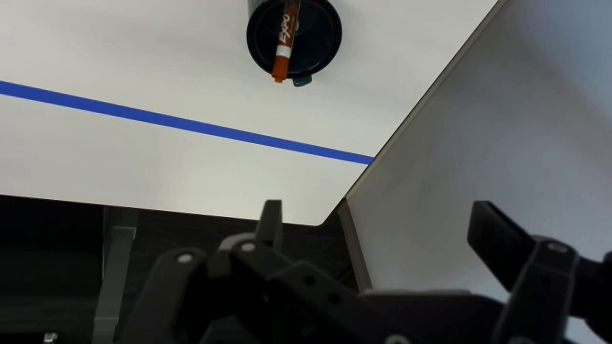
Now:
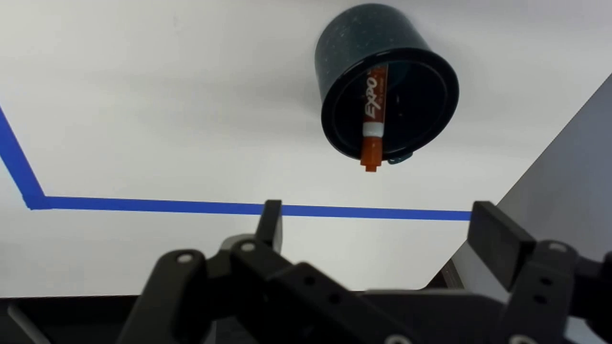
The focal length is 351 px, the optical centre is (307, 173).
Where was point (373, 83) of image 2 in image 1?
[287, 18]
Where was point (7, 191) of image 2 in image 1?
out of view
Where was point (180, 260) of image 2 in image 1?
on the gripper
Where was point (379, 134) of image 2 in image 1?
[287, 56]
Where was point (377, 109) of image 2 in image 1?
[288, 37]
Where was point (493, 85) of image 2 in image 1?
[376, 47]
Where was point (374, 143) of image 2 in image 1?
[283, 60]
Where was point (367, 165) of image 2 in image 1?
[276, 76]
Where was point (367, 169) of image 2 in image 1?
[276, 80]
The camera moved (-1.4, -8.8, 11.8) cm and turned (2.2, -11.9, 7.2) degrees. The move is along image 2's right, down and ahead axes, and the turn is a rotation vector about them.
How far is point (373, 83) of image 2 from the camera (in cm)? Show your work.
Match in image 1: (287, 18)
Lens distortion: small
Corrected for the turn = (287, 18) rotated by (-2.2, 11.9, -7.2) degrees = (342, 32)
Shift in y = 32 - 83 = -51 px
Pixels from centre = 32 - 173 = -141 px
Depth = (focal length · move down - pixels from centre · move ahead) / shift = (351 · (-8.8) - (-141) · 11.8) / (-51) = (-3088.8 - (-1663.8)) / (-51) = -1425 / (-51) = 27.9 cm
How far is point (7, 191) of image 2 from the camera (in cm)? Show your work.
Match in image 1: out of view, so can't triangulate
Depth ≈ 40.6 cm
